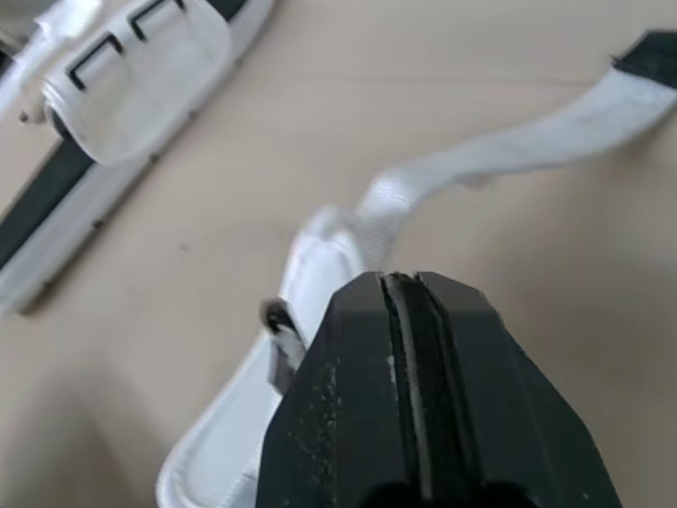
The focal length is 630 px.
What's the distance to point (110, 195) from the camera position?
~35.5 cm
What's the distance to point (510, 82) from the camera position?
~20.2 cm
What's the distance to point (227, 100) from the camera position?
~34.3 cm
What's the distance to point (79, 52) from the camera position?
~31.8 cm
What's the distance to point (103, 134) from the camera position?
~33.5 cm
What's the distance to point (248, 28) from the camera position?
~34.9 cm
